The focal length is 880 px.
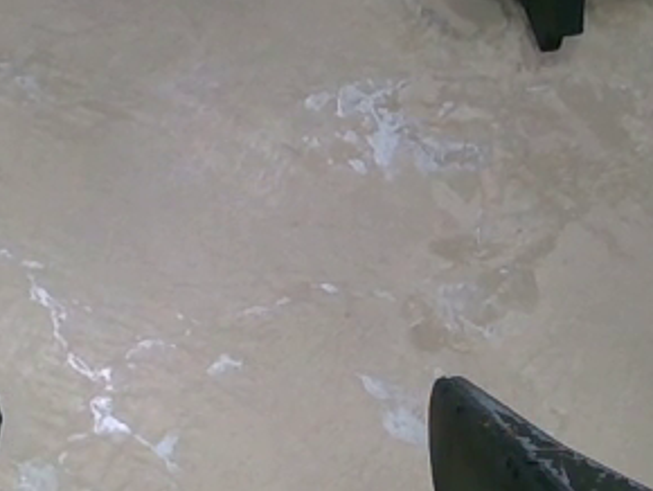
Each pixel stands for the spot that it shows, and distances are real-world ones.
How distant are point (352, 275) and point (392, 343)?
31 mm

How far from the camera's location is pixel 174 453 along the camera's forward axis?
327 millimetres

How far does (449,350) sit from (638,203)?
105 mm

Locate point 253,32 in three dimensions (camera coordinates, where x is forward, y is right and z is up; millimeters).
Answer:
(372, -31, 90)

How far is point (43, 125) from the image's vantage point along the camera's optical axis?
0.35 m

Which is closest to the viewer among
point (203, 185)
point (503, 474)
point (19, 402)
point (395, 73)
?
point (503, 474)

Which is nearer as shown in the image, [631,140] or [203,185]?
[203,185]

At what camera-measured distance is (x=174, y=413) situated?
33.0 centimetres

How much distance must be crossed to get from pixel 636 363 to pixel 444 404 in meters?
0.25

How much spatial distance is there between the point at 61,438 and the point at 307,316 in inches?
4.12

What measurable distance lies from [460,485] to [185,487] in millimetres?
218

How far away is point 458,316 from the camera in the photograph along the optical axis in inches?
14.02

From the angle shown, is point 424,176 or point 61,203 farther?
point 424,176

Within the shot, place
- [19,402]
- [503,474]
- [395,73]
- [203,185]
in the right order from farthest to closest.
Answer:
[395,73] > [203,185] > [19,402] > [503,474]

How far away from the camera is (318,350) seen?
344 millimetres

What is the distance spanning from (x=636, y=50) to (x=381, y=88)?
0.12 m

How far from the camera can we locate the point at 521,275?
36.4 centimetres

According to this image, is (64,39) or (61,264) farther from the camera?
(64,39)

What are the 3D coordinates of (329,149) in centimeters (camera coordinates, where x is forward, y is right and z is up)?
(36.5, 0.1, 4.0)

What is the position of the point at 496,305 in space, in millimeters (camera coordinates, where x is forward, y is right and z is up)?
(360, 68, -24)

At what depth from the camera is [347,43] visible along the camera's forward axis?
37.7 centimetres

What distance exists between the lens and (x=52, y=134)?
349mm

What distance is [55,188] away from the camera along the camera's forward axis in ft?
1.13
